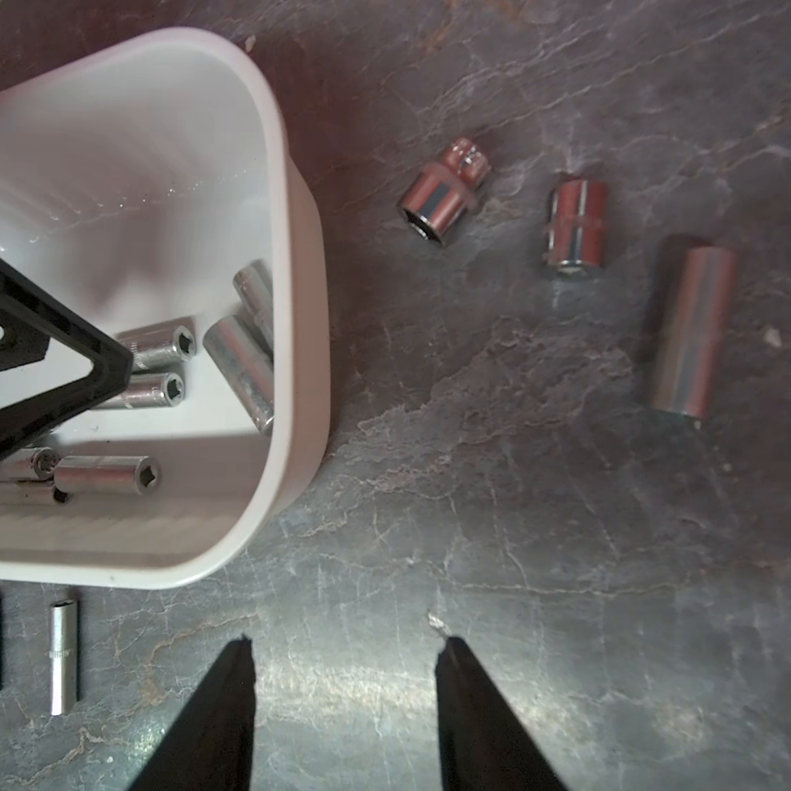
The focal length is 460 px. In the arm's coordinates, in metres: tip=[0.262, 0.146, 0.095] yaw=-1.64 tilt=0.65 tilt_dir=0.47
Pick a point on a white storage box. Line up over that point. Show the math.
White storage box: at (120, 173)
Going straight down, the gripper lands at: (424, 570)
Error right in the image: about -0.129 m
Error up in the image: about 0.155 m
Image right, in the arm's axes = (cos(yaw), sin(yaw)) = (cos(-1.64), sin(-1.64)) = (-0.069, -0.998)
Image up, in the arm's axes = (-sin(yaw), cos(yaw)) = (0.998, -0.069)
Move = error right * image right + error up * image up = -0.129 * (-0.069, -0.998) + 0.155 * (0.998, -0.069) = (0.164, 0.118) m
Goal = tip + move = (0.262, 0.146) + (0.164, 0.118) = (0.426, 0.264) m
Distance to move = sqrt(0.164^2 + 0.118^2) = 0.202 m
Lined up before moving (within 0.02 m)? 0.202 >= 0.02, so no
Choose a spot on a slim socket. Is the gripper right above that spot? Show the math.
Slim socket: at (64, 609)
Going straight down, the gripper lands at: (424, 570)
Error right in the image: about -0.174 m
Error up in the image: about -0.031 m
Image right, in the arm's axes = (cos(yaw), sin(yaw)) = (cos(-1.64), sin(-1.64)) = (-0.069, -0.998)
Image up, in the arm's axes = (-sin(yaw), cos(yaw)) = (0.998, -0.069)
Move = error right * image right + error up * image up = -0.174 * (-0.069, -0.998) + (-0.031) * (0.998, -0.069) = (-0.019, 0.176) m
Goal = tip + move = (0.262, 0.146) + (-0.019, 0.176) = (0.243, 0.322) m
Distance to move = sqrt((-0.019)^2 + 0.176^2) = 0.177 m
Lined up (within 0.02 m)? 0.177 >= 0.02, so no
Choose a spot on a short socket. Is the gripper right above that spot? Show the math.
Short socket: at (440, 196)
Going straight down, the gripper lands at: (424, 570)
Error right in the image: about 0.010 m
Error up in the image: about 0.124 m
Image right, in the arm's axes = (cos(yaw), sin(yaw)) = (cos(-1.64), sin(-1.64)) = (-0.069, -0.998)
Image up, in the arm's axes = (-sin(yaw), cos(yaw)) = (0.998, -0.069)
Move = error right * image right + error up * image up = 0.010 * (-0.069, -0.998) + 0.124 * (0.998, -0.069) = (0.123, -0.019) m
Goal = tip + move = (0.262, 0.146) + (0.123, -0.019) = (0.385, 0.127) m
Distance to move = sqrt(0.123^2 + (-0.019)^2) = 0.124 m
Lined up (within 0.02 m)? 0.124 >= 0.02, so no
